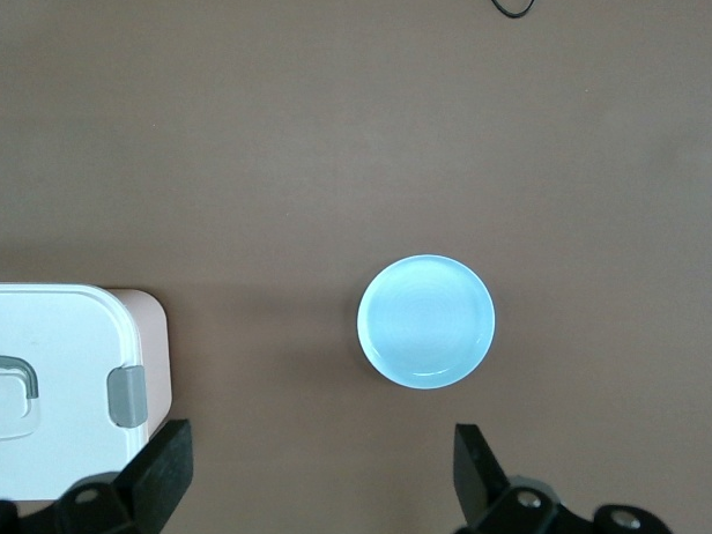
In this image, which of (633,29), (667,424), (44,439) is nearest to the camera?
(44,439)

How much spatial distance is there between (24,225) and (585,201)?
76.5 centimetres

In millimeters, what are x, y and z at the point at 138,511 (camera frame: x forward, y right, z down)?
(115, -57, 64)

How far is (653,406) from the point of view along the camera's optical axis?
0.63 meters

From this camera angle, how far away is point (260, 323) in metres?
0.62

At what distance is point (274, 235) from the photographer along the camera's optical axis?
0.61m

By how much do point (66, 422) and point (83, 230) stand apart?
0.864 ft

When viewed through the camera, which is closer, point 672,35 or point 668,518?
point 672,35

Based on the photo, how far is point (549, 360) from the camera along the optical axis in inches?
24.47

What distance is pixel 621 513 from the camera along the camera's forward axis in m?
0.10

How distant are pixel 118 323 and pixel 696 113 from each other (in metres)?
0.75

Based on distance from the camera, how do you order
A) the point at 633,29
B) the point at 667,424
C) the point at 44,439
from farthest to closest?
the point at 667,424, the point at 633,29, the point at 44,439

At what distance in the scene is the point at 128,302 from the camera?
505 millimetres

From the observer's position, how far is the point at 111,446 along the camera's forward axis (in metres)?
0.48

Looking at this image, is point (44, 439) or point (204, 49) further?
point (204, 49)

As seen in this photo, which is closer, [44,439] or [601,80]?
[44,439]

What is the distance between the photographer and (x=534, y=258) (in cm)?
60.7

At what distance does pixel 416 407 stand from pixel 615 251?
0.35 meters

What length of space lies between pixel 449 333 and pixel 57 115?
0.60 metres

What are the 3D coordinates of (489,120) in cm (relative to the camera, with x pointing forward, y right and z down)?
(58.8, 17.6, -19.3)

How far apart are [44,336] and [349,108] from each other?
44.3cm

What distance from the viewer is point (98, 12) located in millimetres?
581

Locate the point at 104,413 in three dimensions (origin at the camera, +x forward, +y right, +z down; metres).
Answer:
(0.474, -0.269, 0.157)
